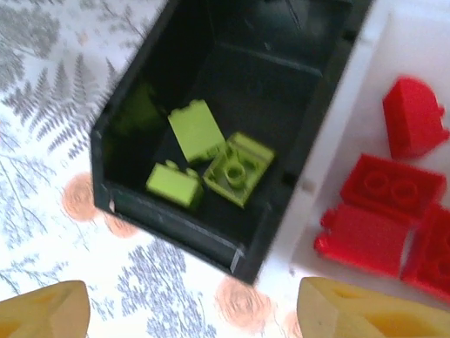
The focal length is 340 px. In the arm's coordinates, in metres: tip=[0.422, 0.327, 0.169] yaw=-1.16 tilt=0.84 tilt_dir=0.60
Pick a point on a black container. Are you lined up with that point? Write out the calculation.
Black container: at (274, 26)
Where the gripper would land if it went straight down: (237, 297)
Error right in the picture ≈ 0.043 m
Error up in the picture ≈ 0.180 m
Picture right, in the arm's axes = (cos(yaw), sin(yaw)) = (cos(-1.16), sin(-1.16)) = (0.399, -0.917)
Picture up, in the arm's axes = (-sin(yaw), cos(yaw)) = (0.917, 0.399)
Move = error right × picture right + error up × picture up = 0.043 × (0.399, -0.917) + 0.180 × (0.917, 0.399) = (0.182, 0.032) m
Goal = tip + move = (0.422, 0.327) + (0.182, 0.032) = (0.604, 0.359) m
Length of the move = √(0.182² + 0.032²) = 0.185 m
Lined up (within 0.02 m)? 0.185 ≥ 0.02, so no
